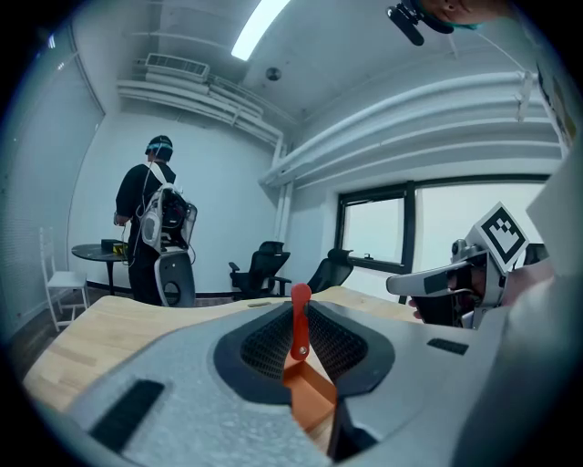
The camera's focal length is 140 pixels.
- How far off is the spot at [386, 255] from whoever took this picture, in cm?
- ~132.5 cm
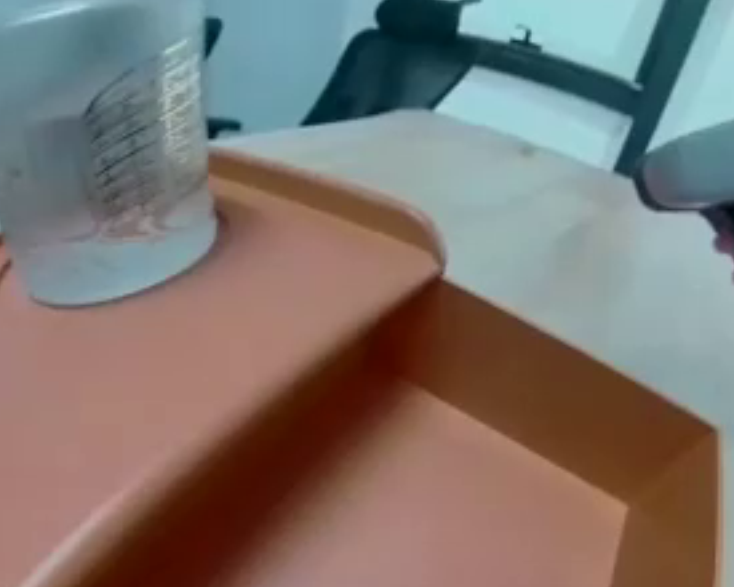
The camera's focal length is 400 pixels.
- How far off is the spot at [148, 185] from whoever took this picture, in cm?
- ~10.4 cm
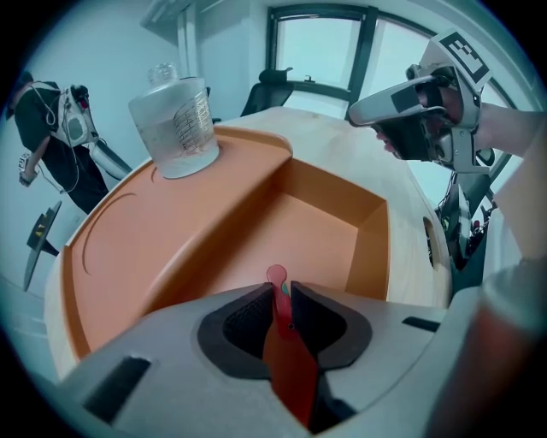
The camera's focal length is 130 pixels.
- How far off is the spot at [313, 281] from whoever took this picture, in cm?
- ~11.6 cm
